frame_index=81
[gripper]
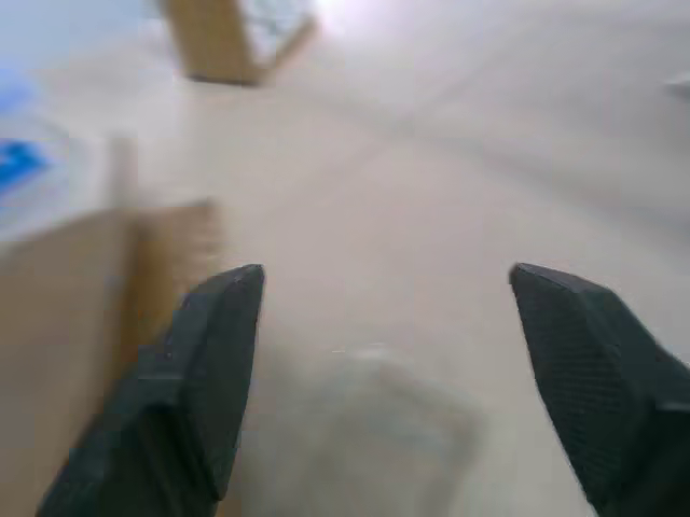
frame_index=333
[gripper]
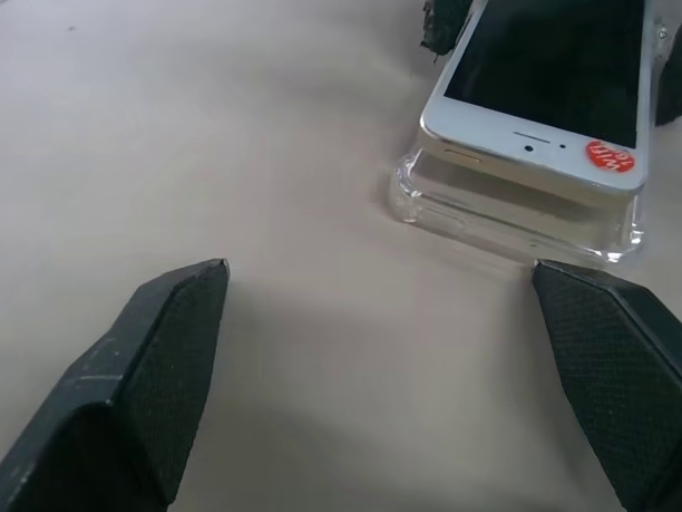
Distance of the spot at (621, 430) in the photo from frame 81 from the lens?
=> Seen from the camera, the spot at (621, 430) in the photo from frame 81 lies at a depth of 60 mm.
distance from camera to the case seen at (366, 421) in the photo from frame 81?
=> Along the camera's viewing axis, the case seen at (366, 421) in the photo from frame 81 is 150 mm out.
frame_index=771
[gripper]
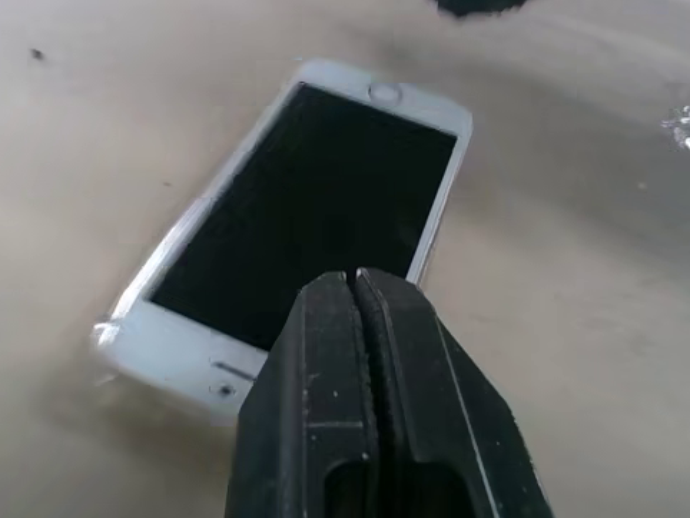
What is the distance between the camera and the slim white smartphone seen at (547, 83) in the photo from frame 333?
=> Relative to the camera, the slim white smartphone seen at (547, 83) in the photo from frame 333 sits at a depth of 115 mm.
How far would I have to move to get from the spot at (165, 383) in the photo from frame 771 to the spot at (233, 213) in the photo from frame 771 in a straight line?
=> Straight-line distance, the spot at (165, 383) in the photo from frame 771 to the spot at (233, 213) in the photo from frame 771: 45 mm.
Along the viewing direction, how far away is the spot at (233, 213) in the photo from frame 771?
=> From where the picture was taken, the spot at (233, 213) in the photo from frame 771 is about 129 mm away.
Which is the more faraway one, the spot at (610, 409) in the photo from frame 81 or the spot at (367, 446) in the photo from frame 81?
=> Comparing the spot at (610, 409) in the photo from frame 81 with the spot at (367, 446) in the photo from frame 81, the object at greater depth is the spot at (367, 446) in the photo from frame 81.
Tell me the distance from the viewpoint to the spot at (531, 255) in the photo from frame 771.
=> The z-distance from the camera to the spot at (531, 255) in the photo from frame 771 is 147 mm.
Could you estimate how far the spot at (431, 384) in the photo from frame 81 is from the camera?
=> Measured from the camera, the spot at (431, 384) in the photo from frame 81 is 154 mm away.
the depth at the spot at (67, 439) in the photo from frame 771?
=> Looking through the camera, the spot at (67, 439) in the photo from frame 771 is about 92 mm away.
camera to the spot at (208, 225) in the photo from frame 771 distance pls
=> From the lens, the spot at (208, 225) in the photo from frame 771 is about 125 mm away.
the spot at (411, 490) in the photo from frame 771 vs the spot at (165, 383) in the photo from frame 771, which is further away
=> Between the spot at (411, 490) in the photo from frame 771 and the spot at (165, 383) in the photo from frame 771, the one lying at greater depth is the spot at (165, 383) in the photo from frame 771.
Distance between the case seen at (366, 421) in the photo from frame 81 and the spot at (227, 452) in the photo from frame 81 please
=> As the crow flies, the case seen at (366, 421) in the photo from frame 81 to the spot at (227, 452) in the photo from frame 81 is 87 mm.
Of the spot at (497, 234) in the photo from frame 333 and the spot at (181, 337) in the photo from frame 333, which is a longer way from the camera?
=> Of the two, the spot at (497, 234) in the photo from frame 333 and the spot at (181, 337) in the photo from frame 333, the farther is the spot at (497, 234) in the photo from frame 333.
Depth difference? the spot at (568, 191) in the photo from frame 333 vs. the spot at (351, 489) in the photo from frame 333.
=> The depth of the spot at (568, 191) in the photo from frame 333 exceeds that of the spot at (351, 489) in the photo from frame 333 by 22 mm.
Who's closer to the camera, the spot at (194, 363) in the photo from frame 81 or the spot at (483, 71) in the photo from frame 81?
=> Of the spot at (194, 363) in the photo from frame 81 and the spot at (483, 71) in the photo from frame 81, the shallower in depth is the spot at (194, 363) in the photo from frame 81.
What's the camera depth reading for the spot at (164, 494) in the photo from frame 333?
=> The distance from the camera to the spot at (164, 494) in the photo from frame 333 is 64 mm.
